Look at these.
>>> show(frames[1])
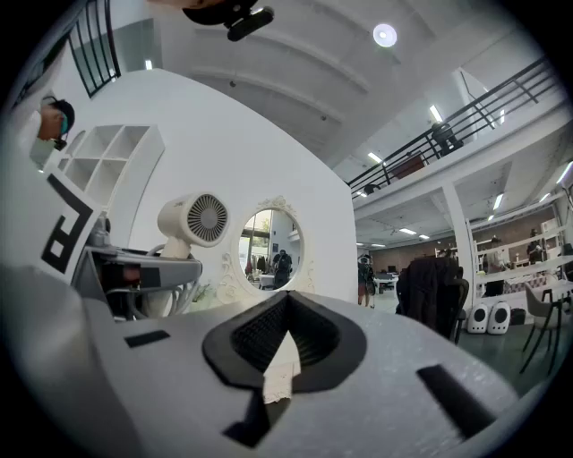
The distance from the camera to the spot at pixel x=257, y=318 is 68 millimeters.
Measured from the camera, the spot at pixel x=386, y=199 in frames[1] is 2912 millimeters away.
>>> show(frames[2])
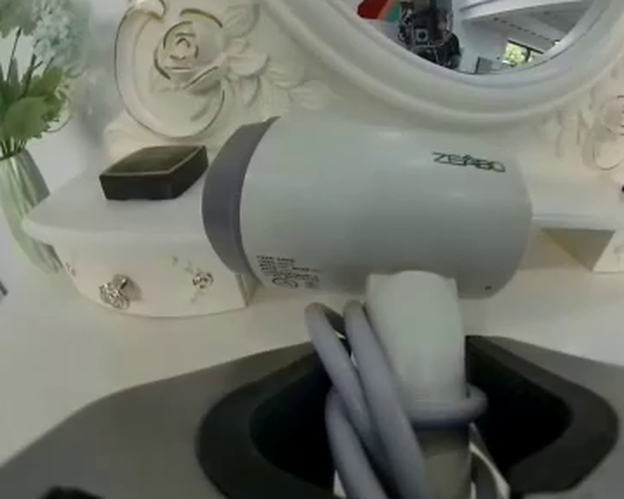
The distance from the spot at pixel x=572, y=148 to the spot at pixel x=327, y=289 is 368 millimeters.
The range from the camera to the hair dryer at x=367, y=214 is 73 millimeters.
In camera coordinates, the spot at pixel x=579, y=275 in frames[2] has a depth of 206 millimeters.
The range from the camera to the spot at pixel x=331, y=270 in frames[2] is 85 millimeters.
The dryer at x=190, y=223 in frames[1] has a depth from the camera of 129 millimeters.
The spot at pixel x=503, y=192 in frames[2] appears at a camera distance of 67 millimeters.
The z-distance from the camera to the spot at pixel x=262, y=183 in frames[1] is 999 millimeters.
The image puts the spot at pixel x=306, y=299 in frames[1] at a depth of 92 millimeters.
